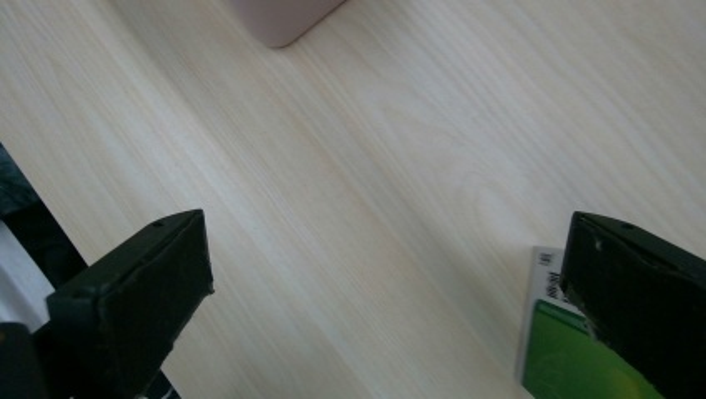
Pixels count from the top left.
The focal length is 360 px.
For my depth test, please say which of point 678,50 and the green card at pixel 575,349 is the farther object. Point 678,50 sits farther back.
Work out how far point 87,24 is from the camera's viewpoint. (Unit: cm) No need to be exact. Point 87,24 sits about 28 cm away.
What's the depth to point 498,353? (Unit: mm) Estimated at 246 mm.
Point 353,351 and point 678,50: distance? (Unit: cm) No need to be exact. About 31 cm apart.
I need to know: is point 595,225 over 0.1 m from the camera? No
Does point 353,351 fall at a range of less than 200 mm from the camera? No
